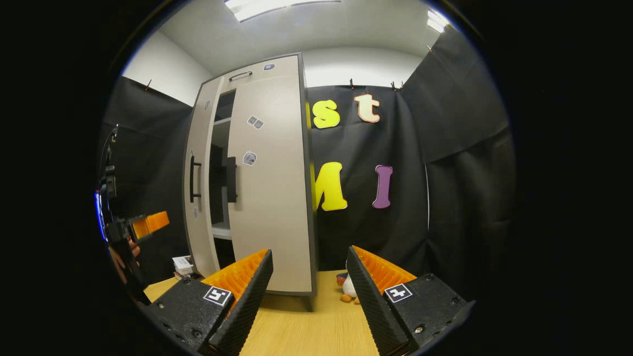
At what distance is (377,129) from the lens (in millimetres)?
1017

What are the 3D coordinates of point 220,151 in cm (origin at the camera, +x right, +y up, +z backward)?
(-45.7, 15.3, -70.0)

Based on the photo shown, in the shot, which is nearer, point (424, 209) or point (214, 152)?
point (214, 152)

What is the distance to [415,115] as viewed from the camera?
1.02m

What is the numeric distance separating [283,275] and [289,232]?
0.17 meters

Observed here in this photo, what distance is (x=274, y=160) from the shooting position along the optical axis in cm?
47.6

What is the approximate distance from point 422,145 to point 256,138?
1.11 meters

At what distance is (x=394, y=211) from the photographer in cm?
96.5

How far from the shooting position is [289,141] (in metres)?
0.48

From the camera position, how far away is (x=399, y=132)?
1.02 meters

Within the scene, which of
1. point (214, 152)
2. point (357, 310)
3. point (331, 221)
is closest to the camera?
point (357, 310)

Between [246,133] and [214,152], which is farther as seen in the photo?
[214,152]

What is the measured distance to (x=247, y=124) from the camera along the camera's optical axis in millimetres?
482

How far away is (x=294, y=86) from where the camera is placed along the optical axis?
49.3 cm

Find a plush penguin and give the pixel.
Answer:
(346, 289)

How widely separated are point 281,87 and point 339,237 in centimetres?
92.8

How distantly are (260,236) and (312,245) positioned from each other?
0.16 metres

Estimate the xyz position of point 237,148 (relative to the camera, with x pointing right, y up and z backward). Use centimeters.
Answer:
(-24.8, 11.1, -48.3)
